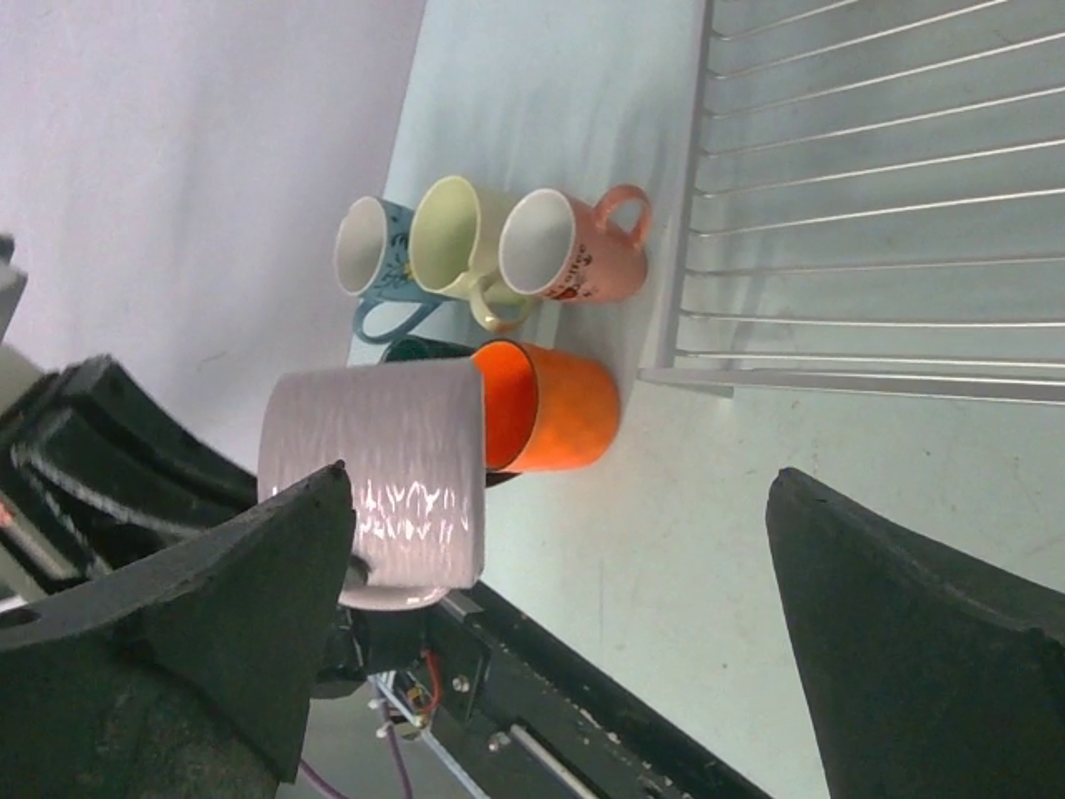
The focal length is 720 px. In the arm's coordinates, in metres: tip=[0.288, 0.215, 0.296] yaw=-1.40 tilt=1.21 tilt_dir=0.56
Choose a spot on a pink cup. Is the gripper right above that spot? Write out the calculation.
Pink cup: at (573, 258)
Spot straight below the gripper: (975, 497)
Gap right in the picture ≈ -0.187 m
Gap up in the picture ≈ 0.146 m
Picture right, in the arm's axes = (cos(yaw), sin(yaw)) = (cos(-1.40), sin(-1.40)) = (0.170, -0.985)
Picture up, in the arm's axes = (-sin(yaw), cos(yaw)) = (0.985, 0.170)
Move = gap right × picture right + gap up × picture up = -0.187 × (0.170, -0.985) + 0.146 × (0.985, 0.170) = (0.112, 0.209) m
Target = tip + move = (0.288, 0.215) + (0.112, 0.209) = (0.400, 0.424) m
Length of the move = √(0.112² + 0.209²) = 0.237 m
Lined up (within 0.02 m)? 0.237 ≥ 0.02, so no
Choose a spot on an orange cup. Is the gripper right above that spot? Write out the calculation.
Orange cup: at (548, 390)
Spot straight below the gripper: (975, 497)
Gap right in the picture ≈ -0.218 m
Gap up in the picture ≈ 0.069 m
Picture right, in the arm's axes = (cos(yaw), sin(yaw)) = (cos(-1.40), sin(-1.40)) = (0.170, -0.985)
Picture up, in the arm's axes = (-sin(yaw), cos(yaw)) = (0.985, 0.170)
Move = gap right × picture right + gap up × picture up = -0.218 × (0.170, -0.985) + 0.069 × (0.985, 0.170) = (0.031, 0.226) m
Target = tip + move = (0.288, 0.215) + (0.031, 0.226) = (0.319, 0.441) m
Length of the move = √(0.031² + 0.226²) = 0.228 m
Lined up (within 0.02 m)? 0.228 ≥ 0.02, so no
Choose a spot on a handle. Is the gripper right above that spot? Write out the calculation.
Handle: at (626, 192)
Spot straight below the gripper: (975, 497)
Gap right in the picture ≈ -0.161 m
Gap up in the picture ≈ 0.186 m
Picture right, in the arm's axes = (cos(yaw), sin(yaw)) = (cos(-1.40), sin(-1.40)) = (0.170, -0.985)
Picture up, in the arm's axes = (-sin(yaw), cos(yaw)) = (0.985, 0.170)
Move = gap right × picture right + gap up × picture up = -0.161 × (0.170, -0.985) + 0.186 × (0.985, 0.170) = (0.156, 0.190) m
Target = tip + move = (0.288, 0.215) + (0.156, 0.190) = (0.444, 0.405) m
Length of the move = √(0.156² + 0.190²) = 0.246 m
Lined up (within 0.02 m)? 0.246 ≥ 0.02, so no
